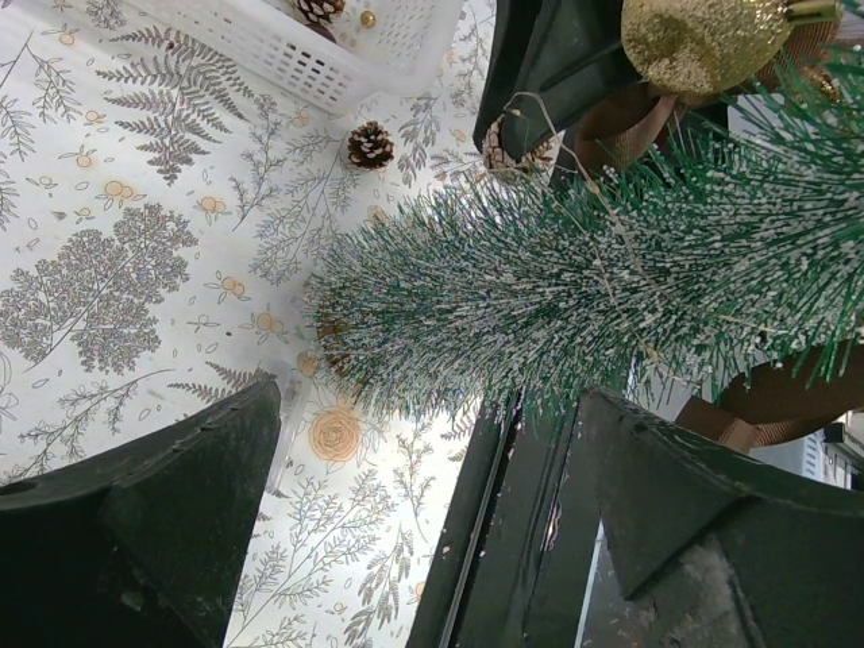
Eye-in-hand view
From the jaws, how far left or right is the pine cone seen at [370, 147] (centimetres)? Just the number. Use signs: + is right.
-5.1
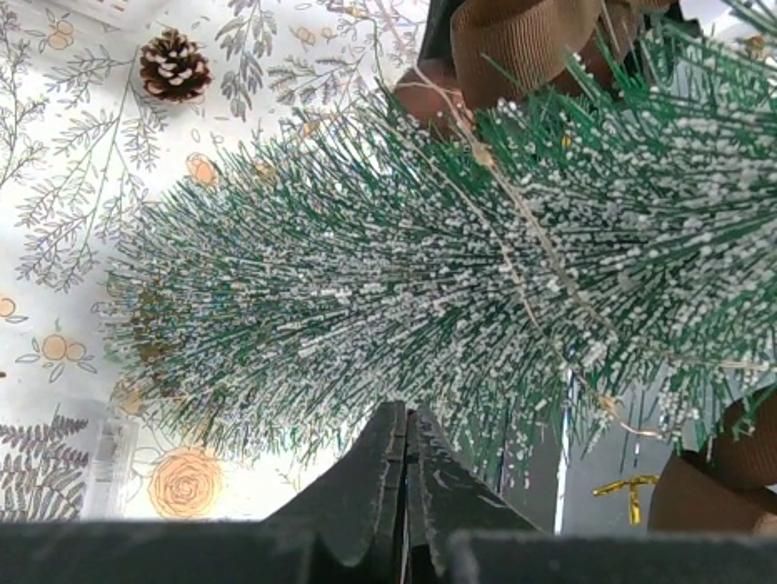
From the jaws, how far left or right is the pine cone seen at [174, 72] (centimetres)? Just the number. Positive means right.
-13.2
